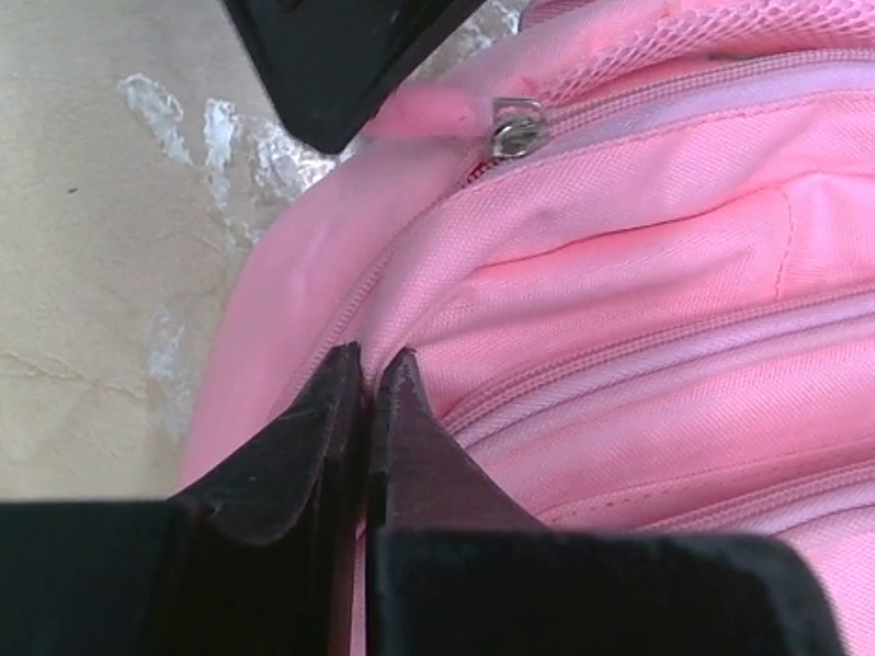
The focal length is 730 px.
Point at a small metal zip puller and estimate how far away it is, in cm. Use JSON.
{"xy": [518, 118], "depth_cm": 15.2}
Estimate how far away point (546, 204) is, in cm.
14.5
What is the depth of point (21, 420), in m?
0.239
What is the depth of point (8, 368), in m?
0.236
